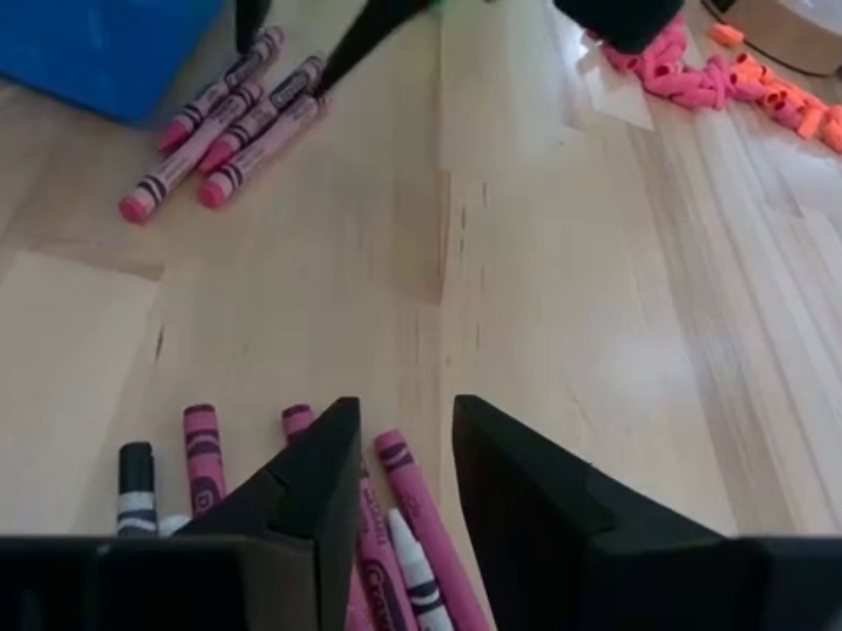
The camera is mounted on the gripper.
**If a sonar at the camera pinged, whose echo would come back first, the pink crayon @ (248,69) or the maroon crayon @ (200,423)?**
the maroon crayon

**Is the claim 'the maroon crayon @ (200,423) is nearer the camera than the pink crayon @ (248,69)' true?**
yes

